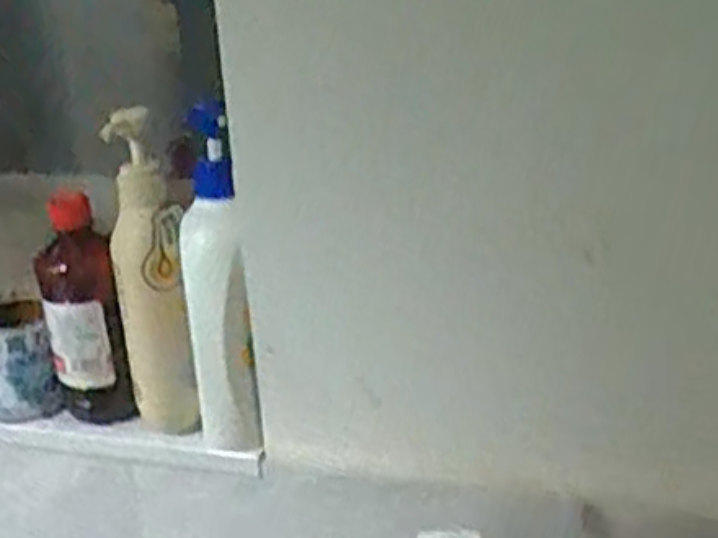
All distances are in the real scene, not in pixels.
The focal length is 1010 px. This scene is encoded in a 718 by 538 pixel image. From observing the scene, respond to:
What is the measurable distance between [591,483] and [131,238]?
35.4 cm

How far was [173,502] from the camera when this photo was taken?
0.765 m

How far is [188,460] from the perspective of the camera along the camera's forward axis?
0.748 m

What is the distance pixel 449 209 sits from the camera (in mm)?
554

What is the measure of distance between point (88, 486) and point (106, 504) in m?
0.020

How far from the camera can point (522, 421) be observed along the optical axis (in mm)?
650

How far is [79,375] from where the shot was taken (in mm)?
765

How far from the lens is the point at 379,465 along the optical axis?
2.341 feet

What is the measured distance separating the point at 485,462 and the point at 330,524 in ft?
0.389

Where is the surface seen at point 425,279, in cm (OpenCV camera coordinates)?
(4.0, 0.6, 61.2)

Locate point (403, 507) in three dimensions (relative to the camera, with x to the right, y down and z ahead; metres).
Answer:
(0.030, 0.161, 0.682)

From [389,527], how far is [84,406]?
0.268 meters

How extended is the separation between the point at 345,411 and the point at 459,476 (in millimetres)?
90

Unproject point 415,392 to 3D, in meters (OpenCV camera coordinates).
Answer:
(0.038, 0.082, 0.678)

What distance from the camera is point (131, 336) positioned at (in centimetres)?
74.4

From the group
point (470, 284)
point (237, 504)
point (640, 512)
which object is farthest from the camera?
point (237, 504)

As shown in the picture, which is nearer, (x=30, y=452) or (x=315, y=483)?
(x=315, y=483)

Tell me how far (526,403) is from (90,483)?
36.4 cm

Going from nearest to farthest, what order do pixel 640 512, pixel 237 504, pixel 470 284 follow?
pixel 470 284 → pixel 640 512 → pixel 237 504

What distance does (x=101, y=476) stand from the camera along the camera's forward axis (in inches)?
30.87

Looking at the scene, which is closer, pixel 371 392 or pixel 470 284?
pixel 470 284

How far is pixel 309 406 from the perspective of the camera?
0.716 meters

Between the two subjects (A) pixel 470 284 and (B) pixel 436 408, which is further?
(B) pixel 436 408
